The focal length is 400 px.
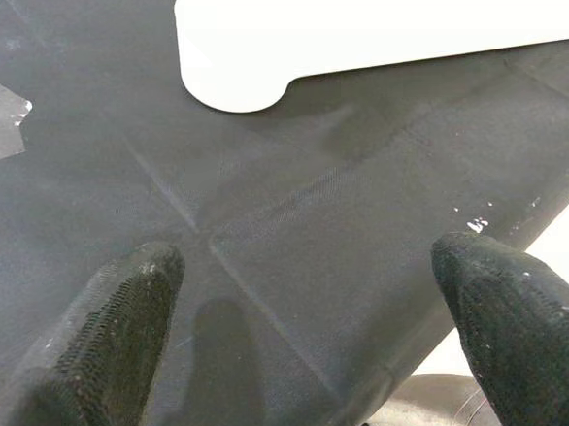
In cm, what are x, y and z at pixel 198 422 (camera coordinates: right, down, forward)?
(-2.9, 7.0, 13.2)

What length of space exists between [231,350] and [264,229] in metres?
0.054

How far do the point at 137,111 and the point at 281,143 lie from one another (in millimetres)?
74

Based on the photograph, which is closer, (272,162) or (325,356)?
(325,356)

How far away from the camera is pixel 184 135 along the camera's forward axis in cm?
19.4

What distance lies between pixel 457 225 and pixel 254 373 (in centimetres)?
12.6

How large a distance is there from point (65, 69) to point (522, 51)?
1.051ft

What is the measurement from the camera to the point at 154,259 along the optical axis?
0.086 meters

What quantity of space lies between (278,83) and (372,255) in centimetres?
10.8

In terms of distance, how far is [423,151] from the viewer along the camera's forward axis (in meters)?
0.227

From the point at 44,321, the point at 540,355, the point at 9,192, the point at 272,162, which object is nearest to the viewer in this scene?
the point at 540,355

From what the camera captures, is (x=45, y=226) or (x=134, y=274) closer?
(x=134, y=274)

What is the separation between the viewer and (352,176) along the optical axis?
20.4 cm

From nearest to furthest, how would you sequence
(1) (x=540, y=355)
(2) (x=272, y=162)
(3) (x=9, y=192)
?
(1) (x=540, y=355), (3) (x=9, y=192), (2) (x=272, y=162)

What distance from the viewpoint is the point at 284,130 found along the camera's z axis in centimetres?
21.0

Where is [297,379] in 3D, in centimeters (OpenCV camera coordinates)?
(0.5, 6.1, 14.6)

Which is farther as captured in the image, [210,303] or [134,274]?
[210,303]

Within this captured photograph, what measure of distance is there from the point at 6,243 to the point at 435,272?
0.492 feet

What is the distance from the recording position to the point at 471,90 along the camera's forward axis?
0.265 metres

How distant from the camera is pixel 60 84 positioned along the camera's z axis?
0.642 feet

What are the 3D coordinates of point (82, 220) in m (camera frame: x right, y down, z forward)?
(-0.082, 0.003, 0.159)

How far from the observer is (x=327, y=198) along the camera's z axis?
19.3 centimetres

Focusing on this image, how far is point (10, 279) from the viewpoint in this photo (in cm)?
14.1
